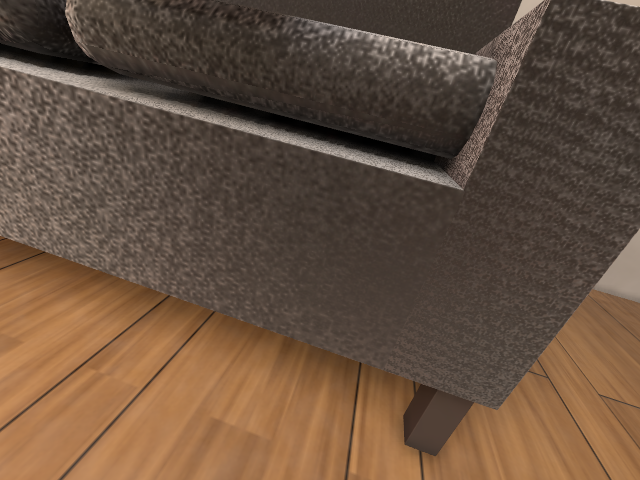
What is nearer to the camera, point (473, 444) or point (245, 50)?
point (245, 50)

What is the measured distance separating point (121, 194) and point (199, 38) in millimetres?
251

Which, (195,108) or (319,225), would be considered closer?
(319,225)

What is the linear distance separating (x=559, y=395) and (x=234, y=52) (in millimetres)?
1043

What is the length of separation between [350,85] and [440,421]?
21.77 inches

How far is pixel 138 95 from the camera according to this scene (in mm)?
440

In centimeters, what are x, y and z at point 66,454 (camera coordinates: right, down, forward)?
(-37.1, 31.4, 41.3)

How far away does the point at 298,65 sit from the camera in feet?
1.190

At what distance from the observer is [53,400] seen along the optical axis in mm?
471

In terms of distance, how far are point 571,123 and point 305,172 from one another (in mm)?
275

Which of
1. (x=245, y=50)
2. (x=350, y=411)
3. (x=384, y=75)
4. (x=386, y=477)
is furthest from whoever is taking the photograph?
(x=350, y=411)

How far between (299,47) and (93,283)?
0.751 m

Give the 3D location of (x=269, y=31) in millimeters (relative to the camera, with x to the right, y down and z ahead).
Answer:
(-65, -267, 362)

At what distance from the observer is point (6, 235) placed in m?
0.527

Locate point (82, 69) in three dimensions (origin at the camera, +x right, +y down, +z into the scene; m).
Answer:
(-0.543, -0.390, 0.645)

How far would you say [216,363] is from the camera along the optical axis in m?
0.597

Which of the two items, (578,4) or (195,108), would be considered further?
(195,108)

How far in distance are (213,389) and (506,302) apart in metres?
0.525

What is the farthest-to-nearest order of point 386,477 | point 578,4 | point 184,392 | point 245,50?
point 184,392 → point 386,477 → point 245,50 → point 578,4

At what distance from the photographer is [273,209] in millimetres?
382

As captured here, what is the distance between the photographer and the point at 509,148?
0.965 feet

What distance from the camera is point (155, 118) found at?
1.214ft

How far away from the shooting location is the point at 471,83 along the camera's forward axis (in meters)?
0.334
